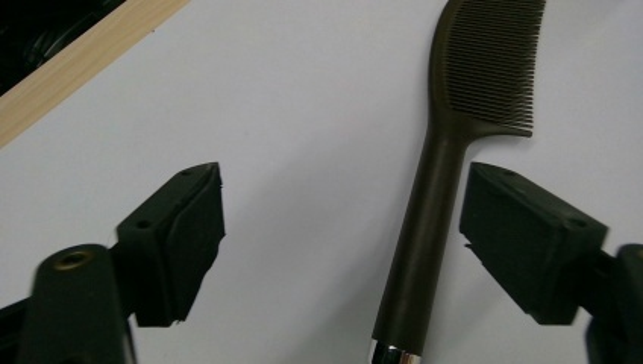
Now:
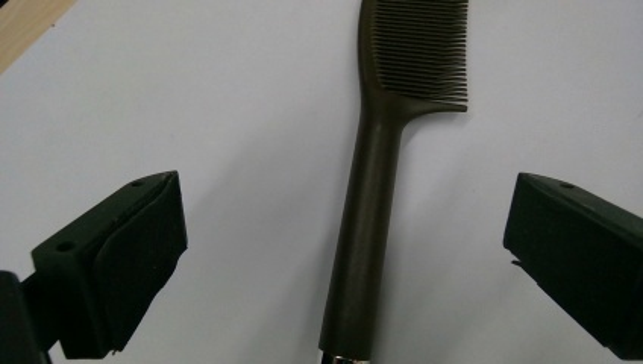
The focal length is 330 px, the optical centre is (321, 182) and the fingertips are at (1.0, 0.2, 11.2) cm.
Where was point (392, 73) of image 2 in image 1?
[460, 96]
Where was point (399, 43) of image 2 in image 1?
[470, 69]
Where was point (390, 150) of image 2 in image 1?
[455, 164]
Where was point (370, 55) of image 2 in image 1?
[441, 78]
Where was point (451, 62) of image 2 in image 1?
[519, 91]
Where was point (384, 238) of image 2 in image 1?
[443, 245]
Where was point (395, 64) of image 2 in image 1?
[464, 88]
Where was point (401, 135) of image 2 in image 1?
[465, 153]
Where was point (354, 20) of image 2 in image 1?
[427, 46]
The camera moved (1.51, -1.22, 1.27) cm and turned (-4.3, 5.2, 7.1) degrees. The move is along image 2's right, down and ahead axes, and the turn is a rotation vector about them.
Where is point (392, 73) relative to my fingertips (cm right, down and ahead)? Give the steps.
Match in image 1: (460, 96)
Lens distortion: small
Without the rotation = (460, 96) rotated by (4.3, -5.2, -7.1) degrees = (416, 58)
Shift in x = 416 - 392 = 24 px
Pixels from centre = 416 - 321 = 95 px
Depth = (focal length × move right - pixels from centre × move ahead) / shift = (330 × 1.51 - 95 × 1.27) / 24 = (498.3 - 120.65) / 24 = 377.65 / 24 = 15.7 cm
Right of the camera = (x - centre x) × depth / focal length = (392 - 321) × 15.7 / 330 = 3.4 cm
Down from the camera = (y - centre y) × depth / focal length = (73 - 182) × 15.7 / 330 = -5.2 cm
Offset = (right, down, depth) - fingertips = (3.4, -5.2, 15.7) - (1.0, 0.2, 11.2) = (2.4, -5.4, 4.5) cm
Between the fingers? no
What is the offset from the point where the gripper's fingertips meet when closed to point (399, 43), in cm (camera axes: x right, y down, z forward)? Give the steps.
Match in image 1: (470, 69)
Lens distortion: small
Without the rotation = (470, 69) rotated by (4.3, -5.2, -7.1) degrees = (423, 29)
Shift in x = 423 - 399 = 24 px
Pixels from centre = 423 - 321 = 102 px
Depth = (focal length × move right - pixels from centre × move ahead) / shift = (330 × 1.51 - 102 × 1.27) / 24 = (498.3 - 129.54) / 24 = 368.76 / 24 = 15.4 cm
Right of the camera = (x - centre x) × depth / focal length = (399 - 321) × 15.4 / 330 = 3.6 cm
Down from the camera = (y - centre y) × depth / focal length = (43 - 182) × 15.4 / 330 = -6.5 cm
Offset = (right, down, depth) - fingertips = (3.6, -6.5, 15.4) - (1.0, 0.2, 11.2) = (2.6, -6.7, 4.2) cm
Between the fingers? no
